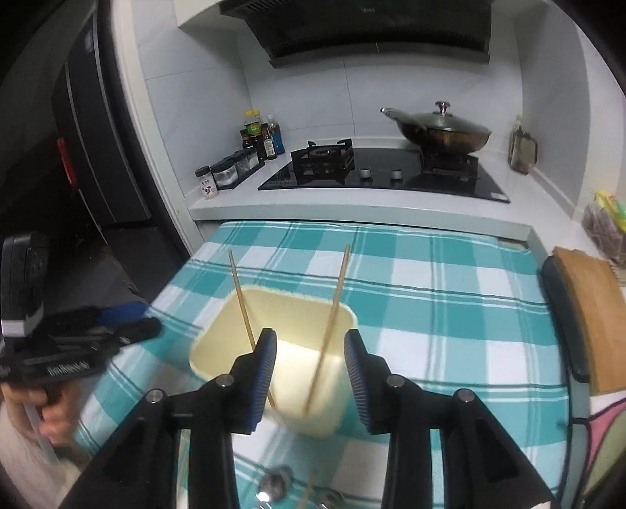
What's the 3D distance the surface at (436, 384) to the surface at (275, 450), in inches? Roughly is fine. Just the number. 9
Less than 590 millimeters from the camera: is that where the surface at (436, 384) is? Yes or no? Yes.
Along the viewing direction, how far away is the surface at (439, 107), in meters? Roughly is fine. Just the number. 0.53
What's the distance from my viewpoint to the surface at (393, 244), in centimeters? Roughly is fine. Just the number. 49
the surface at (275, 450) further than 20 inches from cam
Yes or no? No.
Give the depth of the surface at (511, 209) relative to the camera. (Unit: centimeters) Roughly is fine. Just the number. 43
